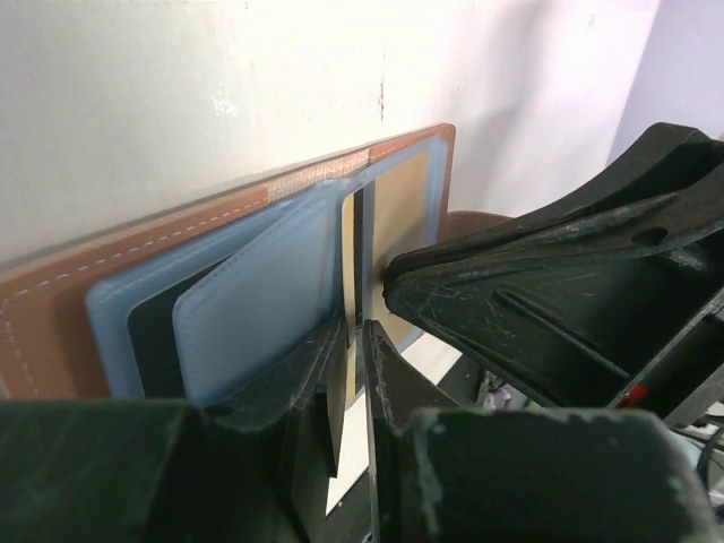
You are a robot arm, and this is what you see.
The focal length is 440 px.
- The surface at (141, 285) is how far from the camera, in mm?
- 84 millimetres
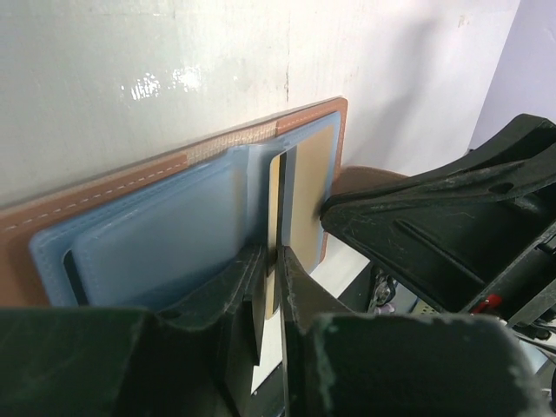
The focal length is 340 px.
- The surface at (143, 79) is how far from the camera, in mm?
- 85 millimetres
